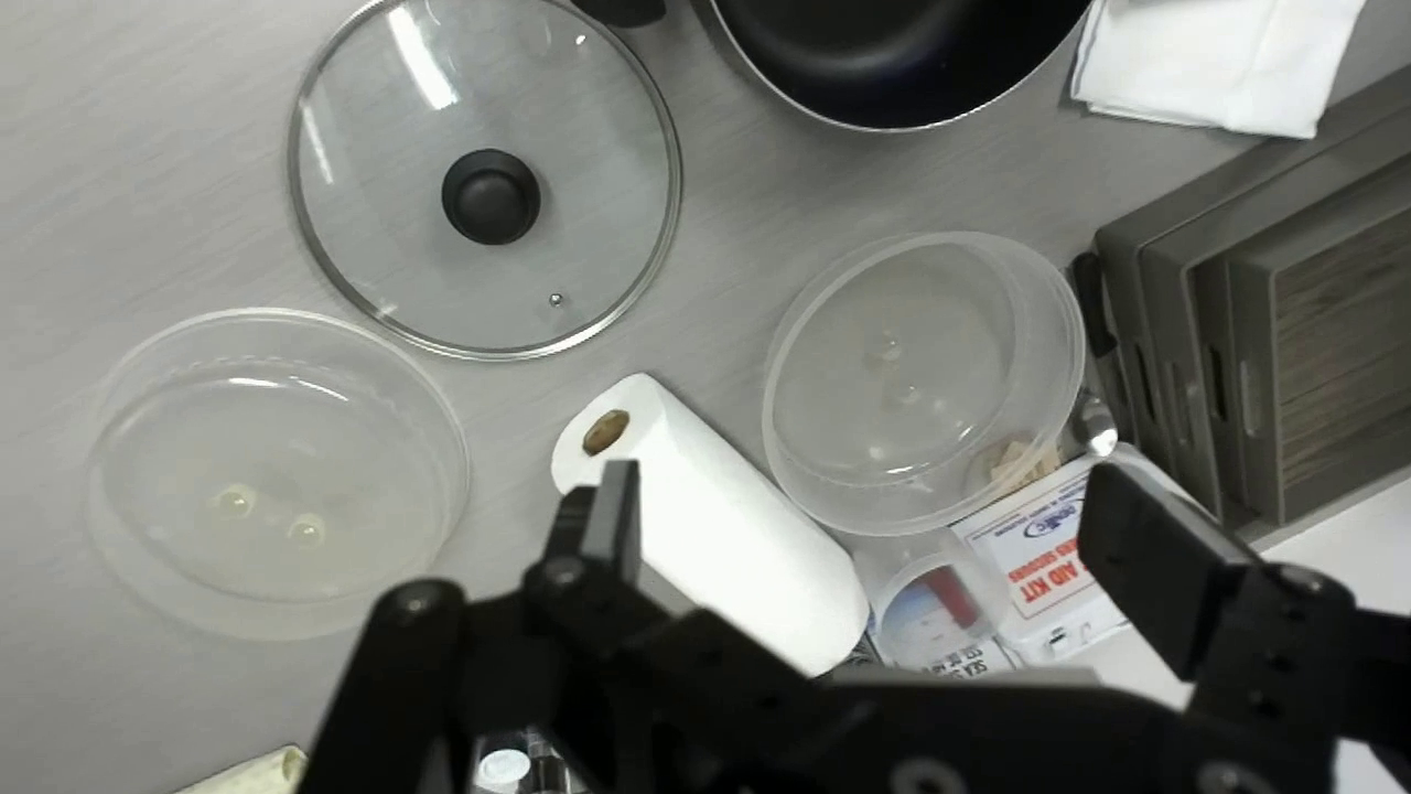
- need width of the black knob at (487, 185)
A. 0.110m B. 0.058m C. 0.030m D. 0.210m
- B.
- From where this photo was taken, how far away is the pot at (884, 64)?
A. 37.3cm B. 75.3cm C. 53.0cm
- C.
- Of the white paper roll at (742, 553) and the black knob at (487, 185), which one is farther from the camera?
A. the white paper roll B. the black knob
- A.
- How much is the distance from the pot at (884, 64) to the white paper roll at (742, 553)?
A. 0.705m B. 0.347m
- B.
